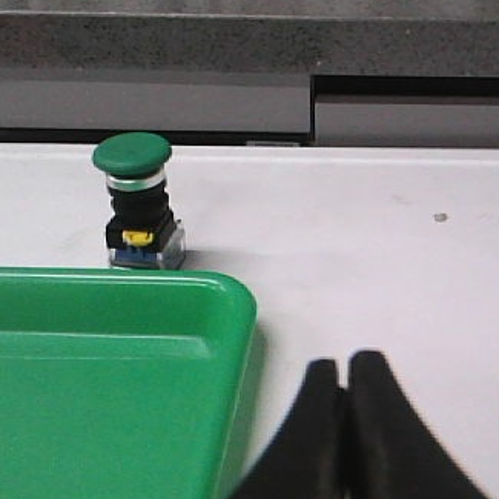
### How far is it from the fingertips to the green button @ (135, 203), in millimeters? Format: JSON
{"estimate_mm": 284}

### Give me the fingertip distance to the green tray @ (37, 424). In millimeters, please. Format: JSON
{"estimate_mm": 253}

